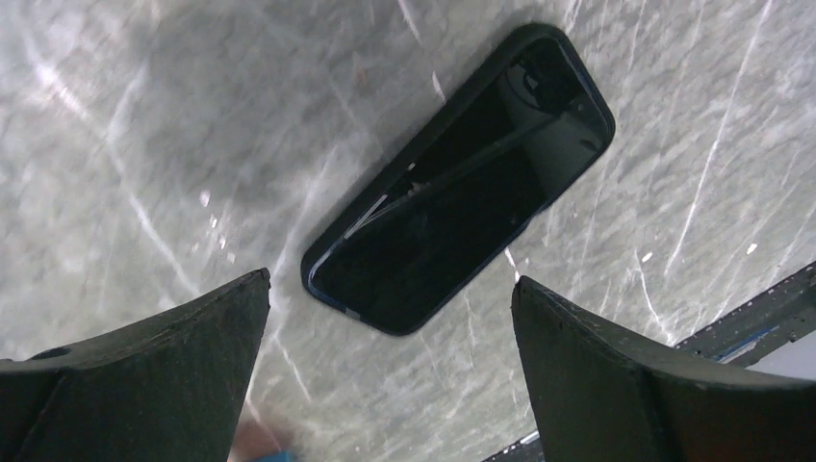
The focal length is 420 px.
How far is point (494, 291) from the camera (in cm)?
24.2
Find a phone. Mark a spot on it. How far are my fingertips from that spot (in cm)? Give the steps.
Where the fingertips would meet: pixel (389, 282), depth ≈ 14.9 cm
Phone: pixel (520, 132), depth ≈ 18.0 cm
Ahead = object depth - fingertip depth = 18.0 - 14.9 = 3.1 cm
Right of the fingertips ≈ 5.5 cm
Down from the fingertips ≈ -6.1 cm
Straight-line distance = sqrt(ahead^2 + right^2 + down^2) = sqrt(3.1^2 + 5.5^2 + (-6.1)^2) = 8.8 cm
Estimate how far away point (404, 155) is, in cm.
17.3
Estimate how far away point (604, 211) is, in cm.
23.5
